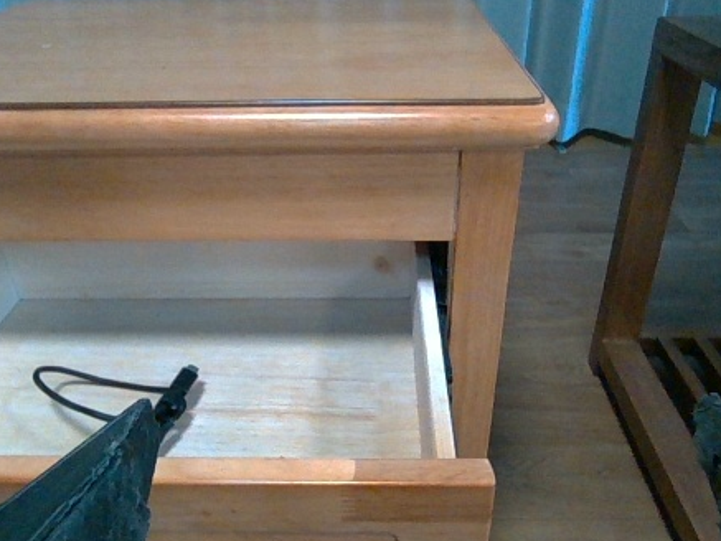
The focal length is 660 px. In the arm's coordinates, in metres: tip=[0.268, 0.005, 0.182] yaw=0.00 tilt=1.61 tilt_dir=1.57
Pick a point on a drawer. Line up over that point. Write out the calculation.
Drawer: at (246, 485)
Where the gripper would land: below the picture
Offset right in the picture ≈ -0.058 m
Offset up in the picture ≈ 0.110 m
Picture right, in the arm's axes = (cos(yaw), sin(yaw)) = (cos(0.00), sin(0.00)) = (1.000, 0.000)
Picture up, in the arm's axes = (-sin(yaw), cos(yaw)) = (0.000, 1.000)
Move = offset right * picture right + offset up * picture up = -0.058 * (1.000, 0.000) + 0.110 * (0.000, 1.000) = (-0.058, 0.110) m
Target = tip + move = (0.268, 0.005) + (-0.058, 0.110) = (0.210, 0.115) m
Distance to move = sqrt((-0.058)^2 + 0.110^2) = 0.124 m
Lined up before the move (within 0.02 m)? 0.124 >= 0.02, so no
